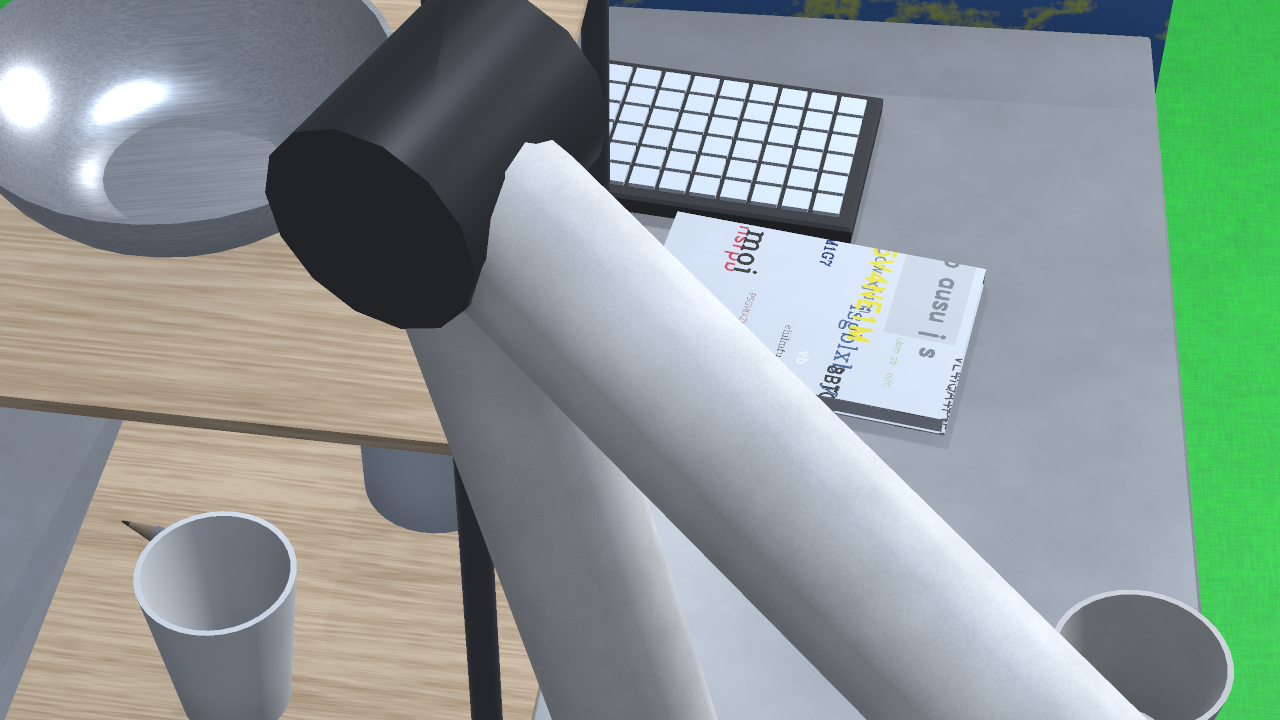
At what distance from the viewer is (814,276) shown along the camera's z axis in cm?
149.0

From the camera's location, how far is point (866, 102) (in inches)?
62.97

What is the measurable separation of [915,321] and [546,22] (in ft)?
2.312

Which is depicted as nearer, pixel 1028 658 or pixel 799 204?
pixel 1028 658

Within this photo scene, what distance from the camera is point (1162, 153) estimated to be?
2.556 metres

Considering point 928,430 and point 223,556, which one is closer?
point 223,556

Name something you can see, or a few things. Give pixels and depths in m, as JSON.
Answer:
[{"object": "cup", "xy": [220, 593], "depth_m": 1.266}, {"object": "book", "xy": [843, 315], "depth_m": 1.467}]

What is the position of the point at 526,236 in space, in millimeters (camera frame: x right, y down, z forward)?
(-34, -37, 757)

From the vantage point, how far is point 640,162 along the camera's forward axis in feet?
5.104

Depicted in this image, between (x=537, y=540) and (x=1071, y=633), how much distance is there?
1.500ft

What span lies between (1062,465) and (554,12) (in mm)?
414

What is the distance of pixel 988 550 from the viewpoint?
4.451ft

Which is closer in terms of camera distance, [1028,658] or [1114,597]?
[1028,658]

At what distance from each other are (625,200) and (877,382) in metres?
0.212

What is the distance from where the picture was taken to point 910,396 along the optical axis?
55.93 inches

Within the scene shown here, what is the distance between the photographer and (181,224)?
994 mm

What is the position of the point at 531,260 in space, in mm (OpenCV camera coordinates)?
(-32, -30, 755)

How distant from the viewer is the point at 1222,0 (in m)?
2.738
